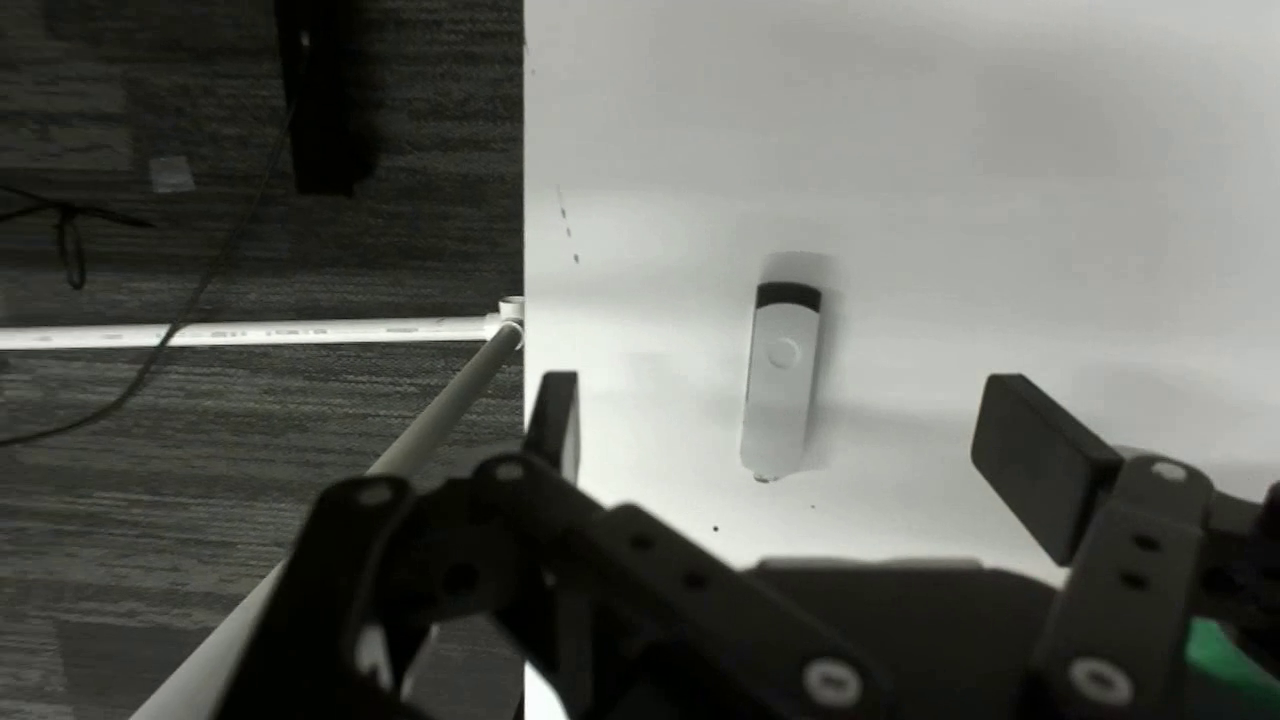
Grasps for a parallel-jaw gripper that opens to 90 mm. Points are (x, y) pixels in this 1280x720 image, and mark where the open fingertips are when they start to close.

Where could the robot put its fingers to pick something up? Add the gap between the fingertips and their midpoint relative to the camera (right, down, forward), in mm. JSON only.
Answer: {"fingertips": [[708, 376], [847, 392]], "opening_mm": 40, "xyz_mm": [39, 6, 212]}

